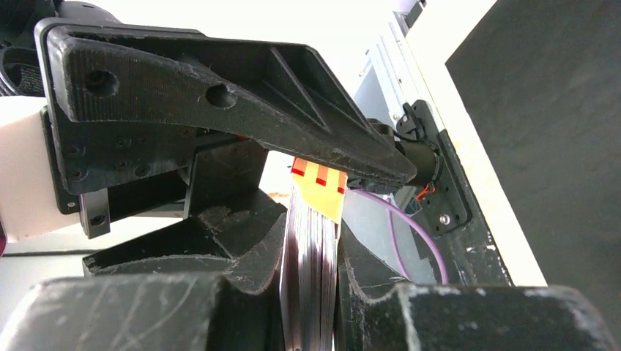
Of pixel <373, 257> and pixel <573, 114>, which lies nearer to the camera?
Pixel <373, 257>.
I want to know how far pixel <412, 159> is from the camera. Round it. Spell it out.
Forty-two centimetres.
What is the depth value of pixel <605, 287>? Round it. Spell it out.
Twenty-seven centimetres.
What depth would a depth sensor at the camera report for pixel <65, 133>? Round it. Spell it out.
Ten centimetres.
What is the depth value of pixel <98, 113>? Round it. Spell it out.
Nine centimetres.
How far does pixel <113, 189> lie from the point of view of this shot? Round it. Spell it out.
Fifteen centimetres.
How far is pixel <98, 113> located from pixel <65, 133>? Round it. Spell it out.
Two centimetres.
